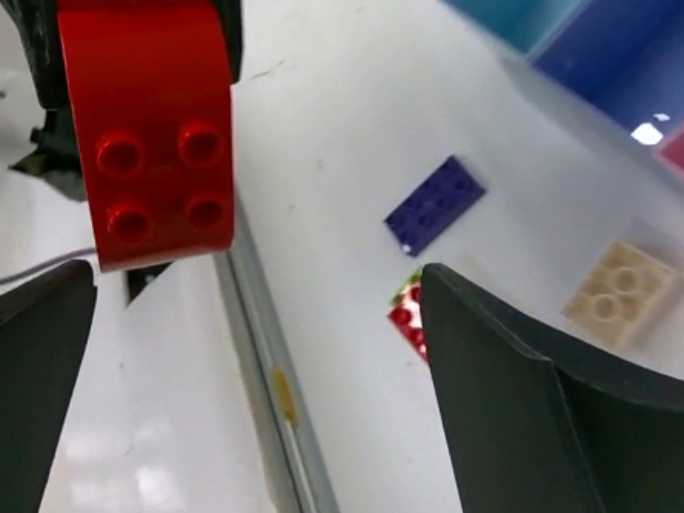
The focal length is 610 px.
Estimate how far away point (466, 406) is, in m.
0.109
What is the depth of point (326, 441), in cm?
39.6
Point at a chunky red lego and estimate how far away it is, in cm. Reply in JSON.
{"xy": [146, 69], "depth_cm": 11.6}
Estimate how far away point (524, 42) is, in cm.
36.7
